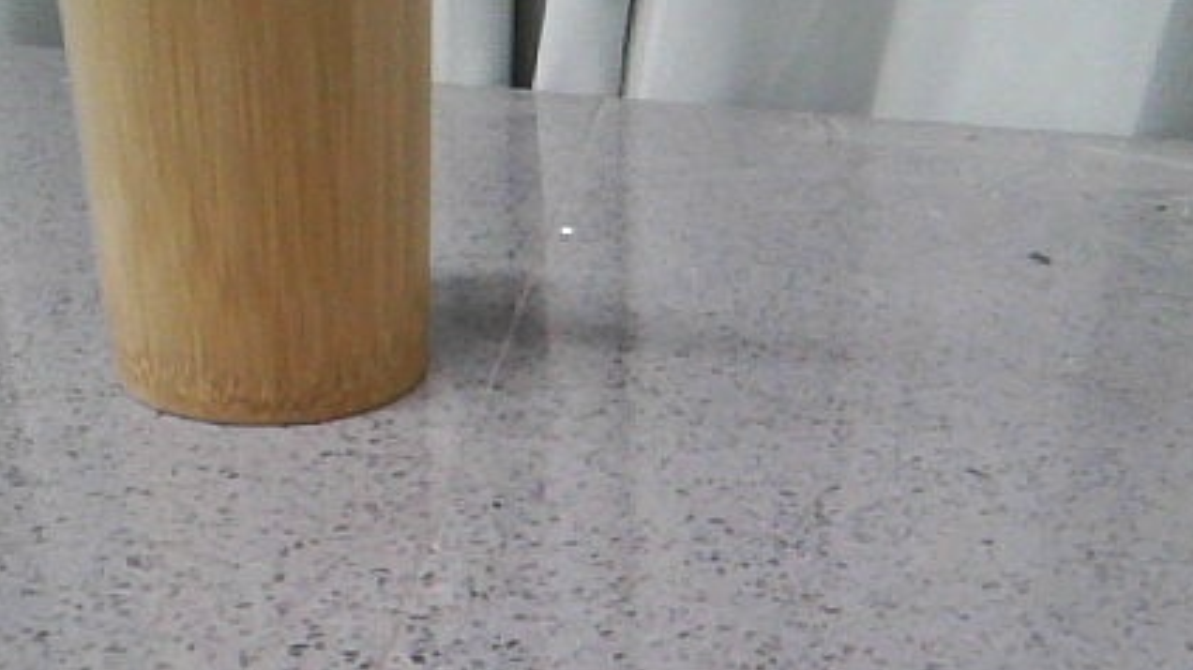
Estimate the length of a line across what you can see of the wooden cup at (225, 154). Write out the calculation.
True size ≈ 7.6 cm
Opposite edges: (85, 154), (429, 154)
Size in the image = 429 − 85 = 344 px
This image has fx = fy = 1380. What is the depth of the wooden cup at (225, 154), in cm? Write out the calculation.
Depth = focal length × true size ÷ size in the image = 1380 × 7.6 ÷ 344 = 30.5 cm
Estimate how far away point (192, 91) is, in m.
0.289
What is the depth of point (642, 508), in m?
0.308
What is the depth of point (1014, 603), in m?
0.281
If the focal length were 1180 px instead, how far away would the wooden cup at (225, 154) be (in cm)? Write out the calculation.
Depth = focal length × true size ÷ size in the image = 1180 × 7.6 ÷ 344 = 26.1 cm
